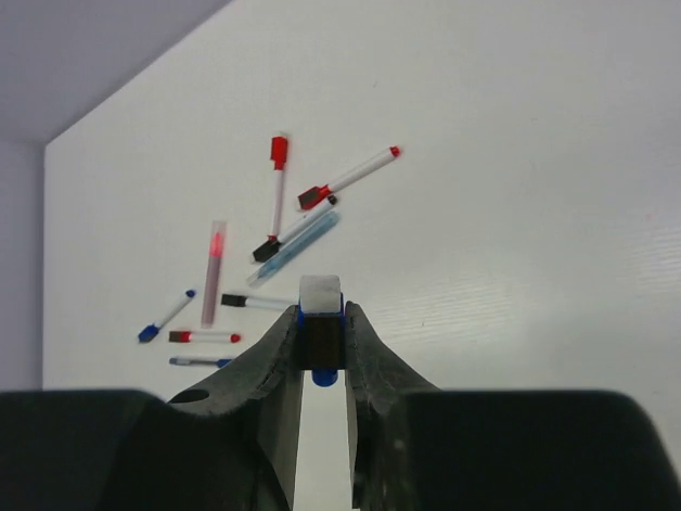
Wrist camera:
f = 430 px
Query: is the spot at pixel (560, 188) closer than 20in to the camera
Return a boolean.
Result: True
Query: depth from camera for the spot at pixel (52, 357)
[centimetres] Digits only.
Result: 65.5
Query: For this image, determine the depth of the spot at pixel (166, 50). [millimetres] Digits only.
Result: 572
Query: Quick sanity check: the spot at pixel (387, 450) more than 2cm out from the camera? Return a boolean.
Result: True
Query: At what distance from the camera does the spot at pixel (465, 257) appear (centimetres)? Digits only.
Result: 32.0
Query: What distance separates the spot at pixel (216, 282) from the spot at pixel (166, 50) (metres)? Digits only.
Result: 0.337
